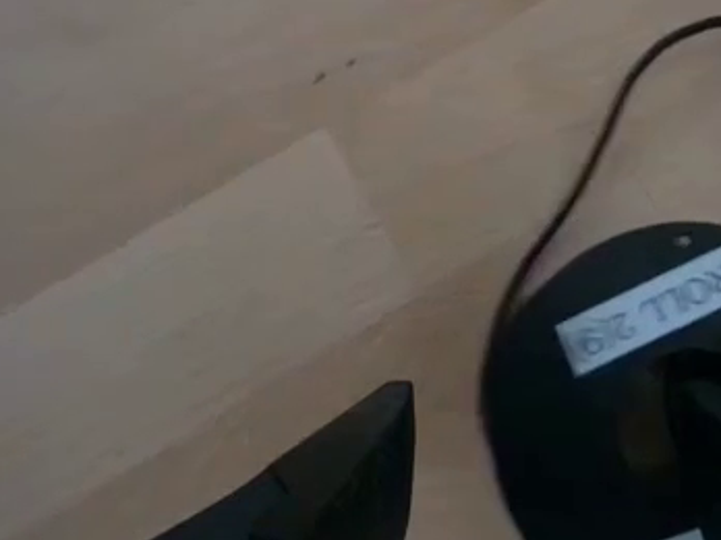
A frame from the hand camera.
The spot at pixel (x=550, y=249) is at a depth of 14.1 cm.
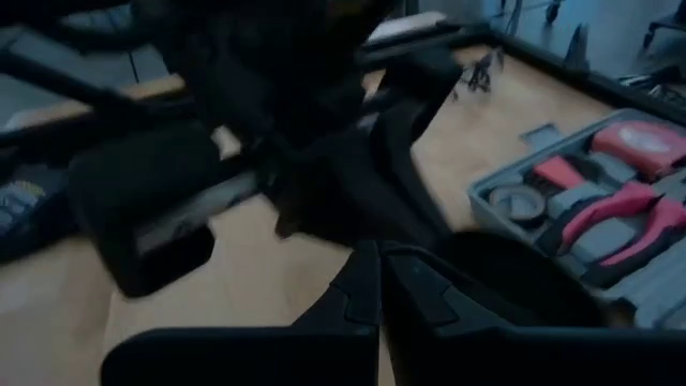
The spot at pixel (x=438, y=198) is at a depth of 30.7 cm.
